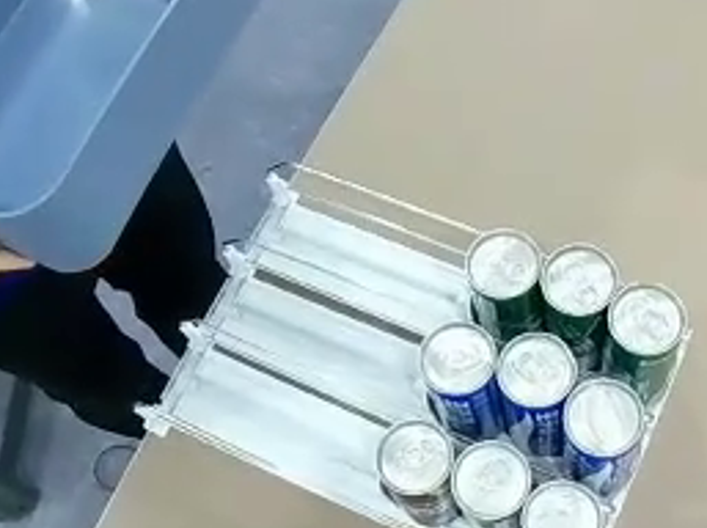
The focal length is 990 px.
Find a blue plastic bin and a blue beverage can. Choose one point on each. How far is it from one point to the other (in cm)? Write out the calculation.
Blue plastic bin: at (31, 86), depth ≈ 65.8 cm
Blue beverage can: at (606, 416), depth ≈ 61.7 cm
Difference in the image plane ≈ 46.4 cm
Depth difference = 65.8 − 61.7 = 4.1 cm
Distance = √(difference in the image plane² + depth difference²) = √(46.4² + 4.1²) = 46.6 cm
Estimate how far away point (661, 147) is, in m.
0.849
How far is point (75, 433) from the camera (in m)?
1.752
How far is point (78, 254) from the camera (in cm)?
56.2
